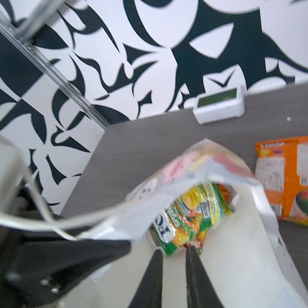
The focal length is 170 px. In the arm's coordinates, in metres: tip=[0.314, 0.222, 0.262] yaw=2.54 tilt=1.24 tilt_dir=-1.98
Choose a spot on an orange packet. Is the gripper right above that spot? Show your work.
Orange packet: pixel (304, 181)
Where the gripper would land: (256, 292)
Offset right in the image ≈ 0.122 m
Offset up in the image ≈ 0.130 m
Image right, in the arm's axes = (cos(yaw), sin(yaw)) = (cos(2.54), sin(2.54)) = (-0.824, 0.566)
Image up, in the arm's axes = (-sin(yaw), cos(yaw)) = (-0.566, -0.824)
Move = offset right · image right + offset up · image up = 0.122 · (-0.824, 0.566) + 0.130 · (-0.566, -0.824) = (-0.174, -0.038) m
New position = tip + move = (0.314, 0.222) + (-0.174, -0.038) = (0.140, 0.184) m
Length of the move = √((-0.174)² + (-0.038)²) = 0.178 m
Lined up (within 0.02 m)? 0.178 ≥ 0.02, so no
